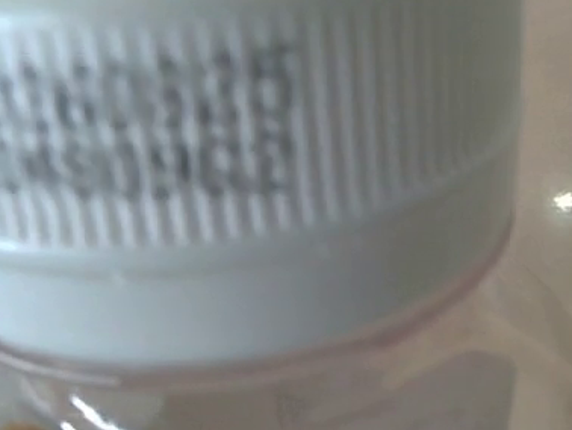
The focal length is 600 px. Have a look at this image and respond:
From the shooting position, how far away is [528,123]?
1.621ft

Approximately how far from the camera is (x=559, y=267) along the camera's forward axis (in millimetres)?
410

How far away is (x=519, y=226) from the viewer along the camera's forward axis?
1.485 feet

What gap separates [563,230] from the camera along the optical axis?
0.420 meters

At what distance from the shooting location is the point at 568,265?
0.405m

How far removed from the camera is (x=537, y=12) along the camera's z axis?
1.796ft

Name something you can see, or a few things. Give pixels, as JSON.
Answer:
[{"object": "white cap", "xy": [200, 120]}]

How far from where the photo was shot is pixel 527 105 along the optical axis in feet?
1.656

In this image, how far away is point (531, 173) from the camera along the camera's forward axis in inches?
18.37
